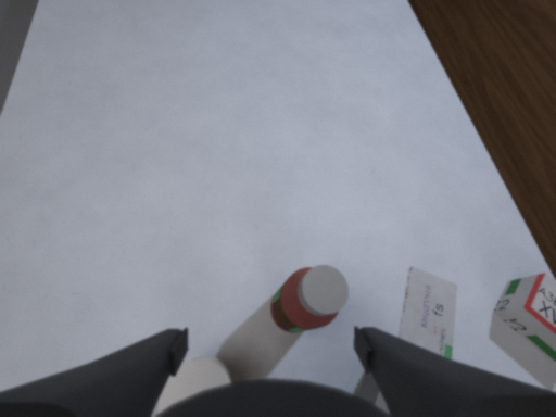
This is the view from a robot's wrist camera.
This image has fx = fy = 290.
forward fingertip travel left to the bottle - 0.07 metres
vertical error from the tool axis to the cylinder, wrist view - 0.07 metres down
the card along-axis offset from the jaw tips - 0.17 metres
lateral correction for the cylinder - Left
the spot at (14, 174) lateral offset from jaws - 0.26 metres left
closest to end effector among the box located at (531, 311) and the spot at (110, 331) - The spot at (110, 331)
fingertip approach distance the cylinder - 0.07 metres
